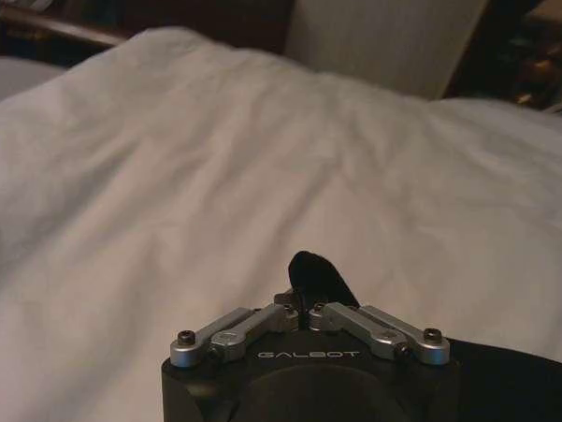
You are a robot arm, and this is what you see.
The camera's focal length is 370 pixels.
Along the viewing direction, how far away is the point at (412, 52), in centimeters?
315.3 cm
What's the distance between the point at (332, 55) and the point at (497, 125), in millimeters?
2266 mm
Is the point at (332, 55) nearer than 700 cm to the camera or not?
yes
